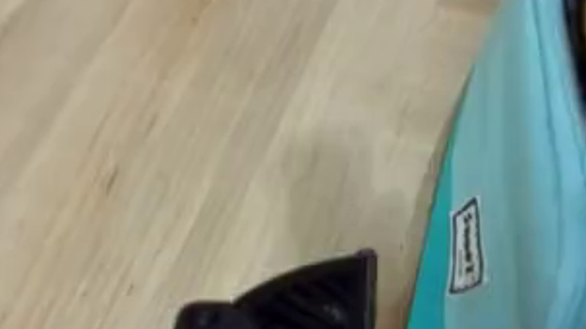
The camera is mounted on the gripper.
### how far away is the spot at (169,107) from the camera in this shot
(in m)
About 0.324 m from the camera.

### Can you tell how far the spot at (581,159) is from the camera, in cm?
Estimated at 19.0 cm.

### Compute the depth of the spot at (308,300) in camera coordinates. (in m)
It's 0.155 m away.

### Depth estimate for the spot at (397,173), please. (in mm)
I'd say 300 mm.

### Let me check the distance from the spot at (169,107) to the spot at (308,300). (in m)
approx 0.187 m

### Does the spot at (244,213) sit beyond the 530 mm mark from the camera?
No.

